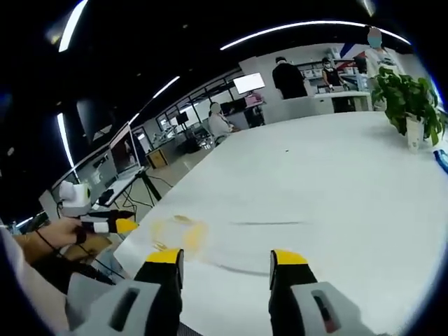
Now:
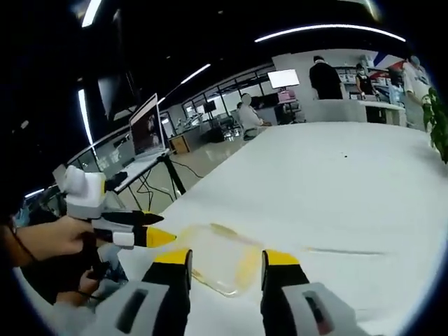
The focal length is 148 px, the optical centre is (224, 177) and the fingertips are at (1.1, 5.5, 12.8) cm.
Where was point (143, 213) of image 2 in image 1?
[117, 211]
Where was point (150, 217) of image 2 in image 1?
[124, 213]
